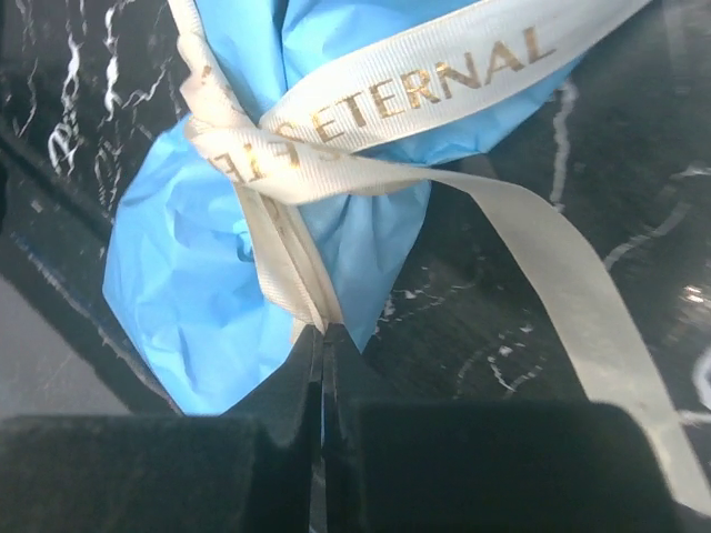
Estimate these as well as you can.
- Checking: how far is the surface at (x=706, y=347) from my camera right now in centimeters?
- 16.0 centimetres
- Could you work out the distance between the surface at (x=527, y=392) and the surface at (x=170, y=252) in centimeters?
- 14.8 centimetres
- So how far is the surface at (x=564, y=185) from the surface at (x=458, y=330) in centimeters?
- 7.1 centimetres
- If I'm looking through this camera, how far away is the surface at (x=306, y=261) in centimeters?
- 13.5 centimetres
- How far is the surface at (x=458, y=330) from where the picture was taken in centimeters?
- 20.3 centimetres
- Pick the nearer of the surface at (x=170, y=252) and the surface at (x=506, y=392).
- the surface at (x=170, y=252)
